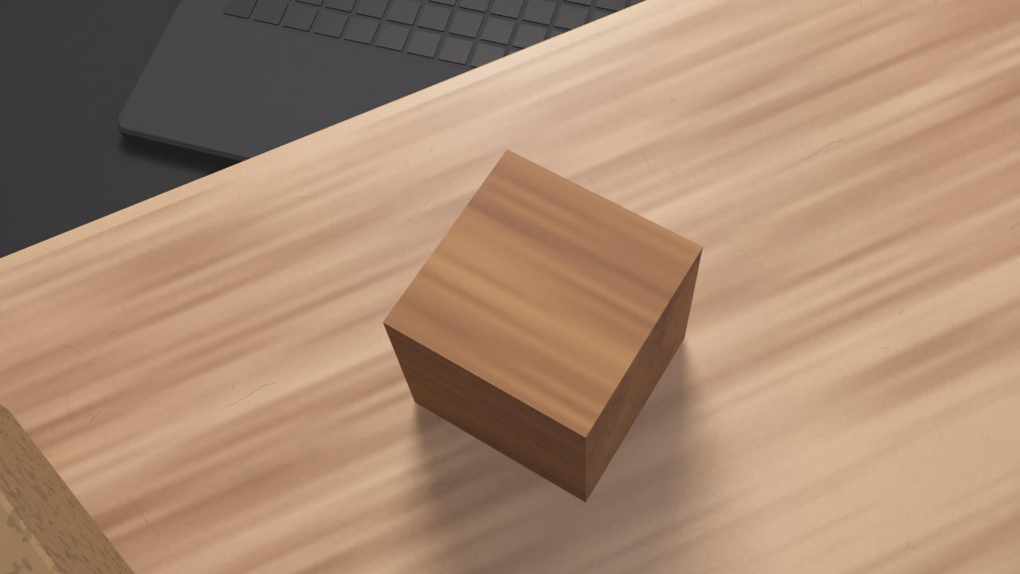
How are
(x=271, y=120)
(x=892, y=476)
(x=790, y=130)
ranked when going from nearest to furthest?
(x=892, y=476) → (x=790, y=130) → (x=271, y=120)

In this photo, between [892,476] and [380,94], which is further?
[380,94]

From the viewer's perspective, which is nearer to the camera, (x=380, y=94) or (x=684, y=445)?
(x=684, y=445)

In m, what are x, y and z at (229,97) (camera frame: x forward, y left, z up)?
(0.632, 0.157, 0.106)

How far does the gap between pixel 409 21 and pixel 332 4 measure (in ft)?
0.158

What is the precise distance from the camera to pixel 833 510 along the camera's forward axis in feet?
0.705

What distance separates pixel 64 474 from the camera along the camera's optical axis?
227mm

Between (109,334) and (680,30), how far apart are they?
146 mm

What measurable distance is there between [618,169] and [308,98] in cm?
41.0

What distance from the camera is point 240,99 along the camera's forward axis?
0.631 metres

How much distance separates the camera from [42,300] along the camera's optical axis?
9.65 inches

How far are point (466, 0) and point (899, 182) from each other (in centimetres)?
44.4

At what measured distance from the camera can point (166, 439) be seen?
0.229 m

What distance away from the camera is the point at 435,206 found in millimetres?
249

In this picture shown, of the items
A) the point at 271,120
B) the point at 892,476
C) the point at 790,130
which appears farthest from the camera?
the point at 271,120

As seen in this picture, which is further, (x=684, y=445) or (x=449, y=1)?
(x=449, y=1)

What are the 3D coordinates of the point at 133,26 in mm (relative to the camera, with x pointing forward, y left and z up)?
(677, 226, 156)

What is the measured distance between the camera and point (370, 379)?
0.232m

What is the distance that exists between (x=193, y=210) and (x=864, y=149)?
0.150 m

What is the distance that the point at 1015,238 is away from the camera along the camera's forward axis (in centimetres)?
23.7

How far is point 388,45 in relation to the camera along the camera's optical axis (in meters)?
0.640

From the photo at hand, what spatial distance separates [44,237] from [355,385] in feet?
1.467

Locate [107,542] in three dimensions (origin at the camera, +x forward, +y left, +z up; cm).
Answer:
(21.7, 7.7, -4.9)
